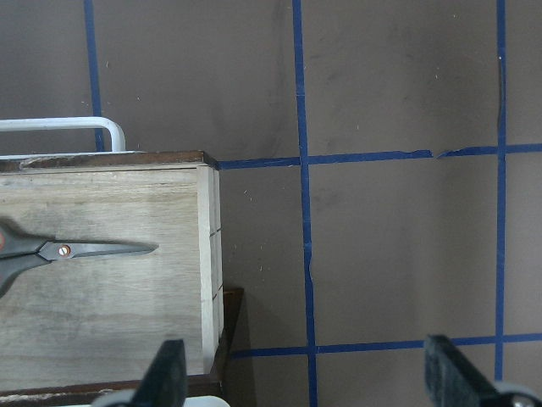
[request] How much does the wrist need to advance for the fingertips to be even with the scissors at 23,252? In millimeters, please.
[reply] The gripper's remaining advance to be level with the scissors at 23,252 is 195 mm.
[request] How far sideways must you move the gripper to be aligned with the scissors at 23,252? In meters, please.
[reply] Seen from the wrist camera, the scissors at 23,252 is offset from the fingertips by 0.241 m left.
